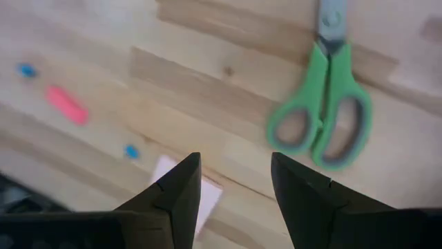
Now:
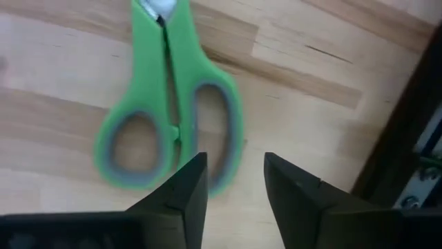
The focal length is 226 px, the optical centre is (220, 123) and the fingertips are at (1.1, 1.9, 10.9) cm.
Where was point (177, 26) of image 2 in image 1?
[338, 59]
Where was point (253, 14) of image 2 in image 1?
[397, 52]
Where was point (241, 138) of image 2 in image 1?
[364, 136]
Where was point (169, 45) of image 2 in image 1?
[330, 71]
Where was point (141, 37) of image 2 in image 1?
[314, 65]
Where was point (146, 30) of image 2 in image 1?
[317, 61]
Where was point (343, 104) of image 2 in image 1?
out of view
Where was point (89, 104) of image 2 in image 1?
[271, 99]
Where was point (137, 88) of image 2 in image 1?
[302, 95]
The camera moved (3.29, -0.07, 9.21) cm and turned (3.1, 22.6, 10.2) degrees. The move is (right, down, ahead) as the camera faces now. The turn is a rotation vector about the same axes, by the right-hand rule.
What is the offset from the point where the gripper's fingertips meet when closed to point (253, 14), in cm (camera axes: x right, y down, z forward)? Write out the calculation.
Same point in image 1: (397, 52)
Lens distortion: small
Without the rotation = (397, 52) rotated by (-3.1, -22.6, -10.2) degrees = (271, 59)
Shift in y = 59 - 14 = 45 px
Pixels from centre = 59 - 123 = -64 px
Depth = (focal length · move down - pixels from centre · move ahead) / shift = (226 · (-0.07) - (-64) · 9.21) / 45 = (-15.82 - (-589.44)) / 45 = 573.62 / 45 = 12.7 cm
Right of the camera = (x - centre x) · depth / focal length = (253 - 220) · 12.7 / 226 = 1.9 cm
Down from the camera = (y - centre y) · depth / focal length = (14 - 123) · 12.7 / 226 = -6.1 cm
From the fingertips = (right, down, depth) - fingertips = (1.9, -6.1, 12.7) - (1.1, 1.9, 10.9) = (0.8, -8.0, 1.8) cm
Between the fingers? no
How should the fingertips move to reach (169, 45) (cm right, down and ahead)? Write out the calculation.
Same point in image 1: (330, 71)
Lens distortion: small
Without the rotation = (330, 71) rotated by (-3.1, -22.6, -10.2) degrees = (225, 79)
Shift in x = 225 - 169 = 56 px
Pixels from centre = 225 - 220 = 5 px
Depth = (focal length · move right - pixels from centre · move ahead) / shift = (226 · 3.29 - 5 · 9.21) / 56 = (743.54 - 46.05) / 56 = 697.49 / 56 = 12.5 cm
Right of the camera = (x - centre x) · depth / focal length = (169 - 220) · 12.5 / 226 = -2.8 cm
Down from the camera = (y - centre y) · depth / focal length = (45 - 123) · 12.5 / 226 = -4.3 cm
From the fingertips = (right, down, depth) - fingertips = (-2.8, -4.3, 12.5) - (1.1, 1.9, 10.9) = (-3.9, -6.2, 1.6) cm
Between the fingers? no
